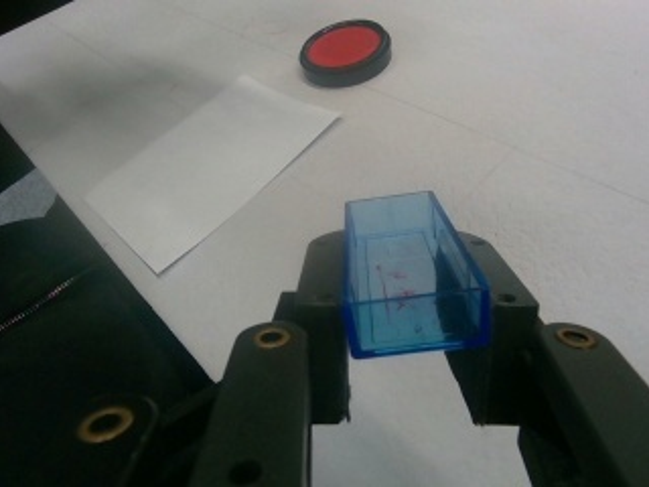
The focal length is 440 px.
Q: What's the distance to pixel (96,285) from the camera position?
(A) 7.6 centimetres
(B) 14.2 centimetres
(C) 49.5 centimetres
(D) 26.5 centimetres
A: D
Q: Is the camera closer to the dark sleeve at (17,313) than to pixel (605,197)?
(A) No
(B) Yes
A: A
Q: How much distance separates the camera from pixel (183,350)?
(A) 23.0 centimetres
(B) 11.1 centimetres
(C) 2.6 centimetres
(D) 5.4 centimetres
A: A
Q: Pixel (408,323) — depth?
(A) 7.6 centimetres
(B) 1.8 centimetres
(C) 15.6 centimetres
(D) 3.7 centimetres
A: A
